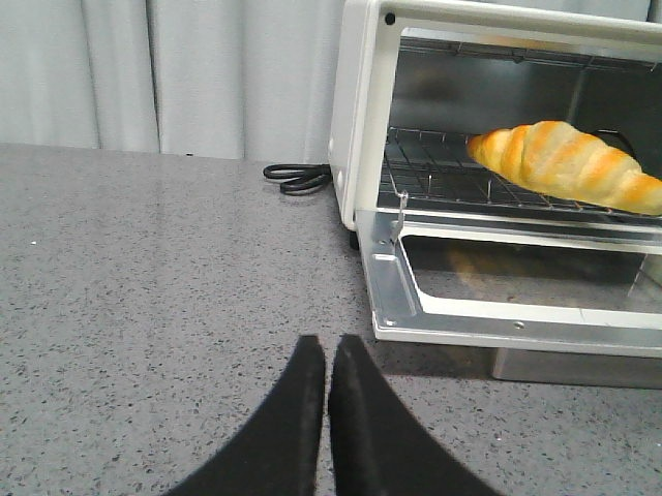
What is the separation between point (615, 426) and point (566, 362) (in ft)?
0.129

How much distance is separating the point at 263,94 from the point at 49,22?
0.250m

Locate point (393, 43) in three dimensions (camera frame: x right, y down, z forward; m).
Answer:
(0.044, -0.129, 0.363)

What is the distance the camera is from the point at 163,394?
263 mm

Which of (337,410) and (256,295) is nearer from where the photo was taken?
(337,410)

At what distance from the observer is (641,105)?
1.641ft

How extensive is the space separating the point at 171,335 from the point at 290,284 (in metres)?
0.099

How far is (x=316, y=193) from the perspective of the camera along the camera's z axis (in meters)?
0.568

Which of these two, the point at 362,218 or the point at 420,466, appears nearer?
the point at 420,466

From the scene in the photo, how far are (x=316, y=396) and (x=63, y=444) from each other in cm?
19.4

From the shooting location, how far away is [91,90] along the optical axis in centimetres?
61.7

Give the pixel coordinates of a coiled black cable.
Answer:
[299,179]

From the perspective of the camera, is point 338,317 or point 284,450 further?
point 338,317

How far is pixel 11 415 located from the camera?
24.1 centimetres

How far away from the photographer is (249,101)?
64.3 cm

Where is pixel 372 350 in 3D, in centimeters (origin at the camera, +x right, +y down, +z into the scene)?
(2.5, 7.7, 31.1)

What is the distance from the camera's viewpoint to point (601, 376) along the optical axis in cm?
30.1

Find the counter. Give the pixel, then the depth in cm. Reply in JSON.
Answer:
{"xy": [155, 268], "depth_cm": 38.1}

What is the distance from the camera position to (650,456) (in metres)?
0.254
